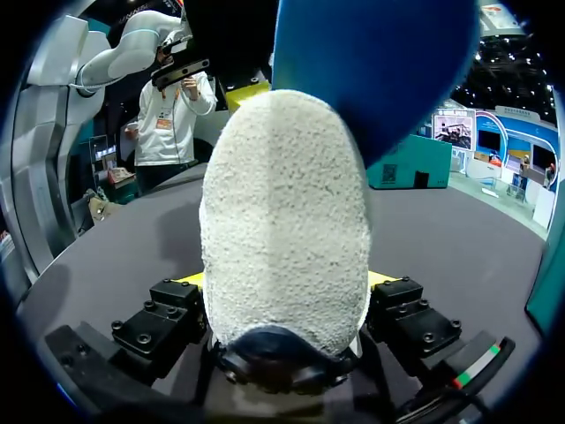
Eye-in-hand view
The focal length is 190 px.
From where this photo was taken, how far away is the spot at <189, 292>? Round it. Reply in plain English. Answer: Estimated at 3 in.
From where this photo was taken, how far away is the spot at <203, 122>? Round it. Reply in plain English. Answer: Estimated at 90 in.
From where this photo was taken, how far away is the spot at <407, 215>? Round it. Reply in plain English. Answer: Estimated at 10 in.
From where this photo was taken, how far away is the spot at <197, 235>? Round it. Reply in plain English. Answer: Estimated at 9 in.
